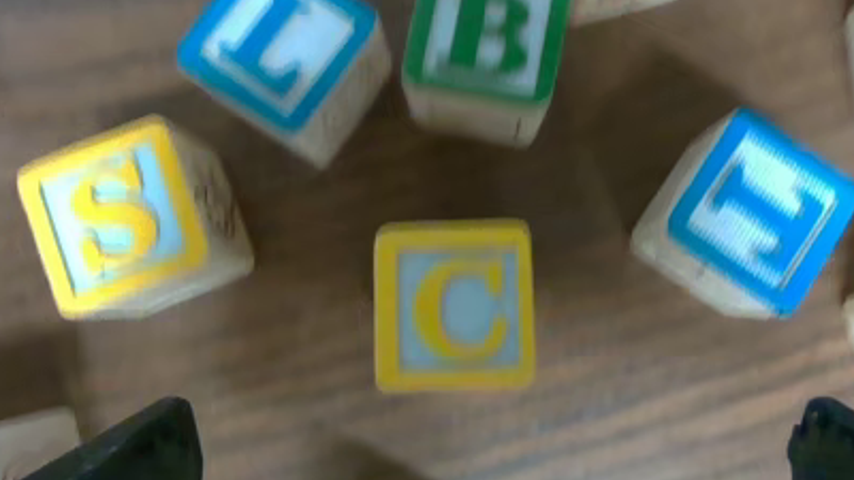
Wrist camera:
Where is the cropped cube near (752, 208) left-right relative to the gripper fingers, and how far? Answer in cm. -> That's 5.2 cm to the right.
Vertically, in the tool's frame, how far is it from the tool tip's line to the green picture cube near (487, 33)? Answer in cm. -> You need 4.0 cm up.
how much further does the gripper need to advance to be level with the green picture cube near (487, 33)
Answer in cm. -> Still 6.8 cm.
Along the gripper's pointing direction, would the cropped cube near (752, 208) lie beyond a 6.9 cm advance? -> Nope.
Should the arm shift up or down, in the image from its camera, to be aimed at the cropped cube near (752, 208)? -> Looks like up.
